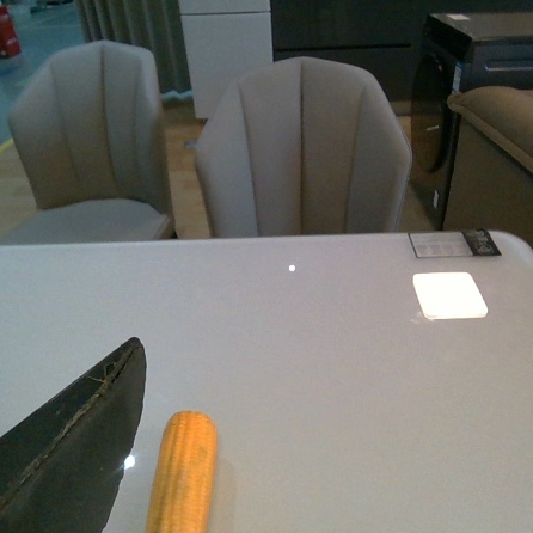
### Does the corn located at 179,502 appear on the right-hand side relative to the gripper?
No.

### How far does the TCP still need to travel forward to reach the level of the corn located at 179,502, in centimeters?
14.3 centimeters.

